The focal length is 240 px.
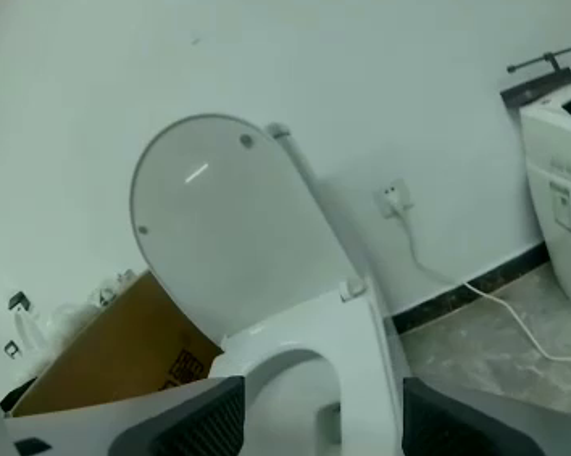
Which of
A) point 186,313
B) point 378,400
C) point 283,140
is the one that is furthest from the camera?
point 186,313

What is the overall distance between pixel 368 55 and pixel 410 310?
2.330 feet

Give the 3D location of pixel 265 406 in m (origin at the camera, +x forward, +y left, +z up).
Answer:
(0.414, 0.051, -0.356)

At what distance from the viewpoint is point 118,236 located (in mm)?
771

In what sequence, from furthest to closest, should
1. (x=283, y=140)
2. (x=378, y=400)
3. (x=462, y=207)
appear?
1. (x=462, y=207)
2. (x=283, y=140)
3. (x=378, y=400)

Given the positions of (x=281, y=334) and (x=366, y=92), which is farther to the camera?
(x=366, y=92)

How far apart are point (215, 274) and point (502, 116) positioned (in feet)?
2.486

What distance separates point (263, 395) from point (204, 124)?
1.661 feet

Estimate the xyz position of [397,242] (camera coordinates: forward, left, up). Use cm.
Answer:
(61.2, -30.1, -3.4)

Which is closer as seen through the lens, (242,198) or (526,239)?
(242,198)

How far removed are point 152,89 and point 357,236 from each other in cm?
67.4

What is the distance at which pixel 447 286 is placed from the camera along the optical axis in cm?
62.1

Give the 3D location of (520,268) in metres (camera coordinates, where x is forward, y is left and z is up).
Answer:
(0.551, -0.732, -0.104)

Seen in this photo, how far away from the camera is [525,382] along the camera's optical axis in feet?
1.069

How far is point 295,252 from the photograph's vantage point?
39.7cm

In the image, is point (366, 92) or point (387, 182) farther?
point (387, 182)

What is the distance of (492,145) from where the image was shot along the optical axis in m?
0.478

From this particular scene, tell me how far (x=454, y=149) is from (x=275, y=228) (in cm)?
48.2

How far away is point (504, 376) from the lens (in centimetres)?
37.6

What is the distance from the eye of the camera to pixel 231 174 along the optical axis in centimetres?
38.9

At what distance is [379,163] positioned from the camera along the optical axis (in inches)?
21.98

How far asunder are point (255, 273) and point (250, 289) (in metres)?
0.037

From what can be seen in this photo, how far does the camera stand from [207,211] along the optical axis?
416 mm
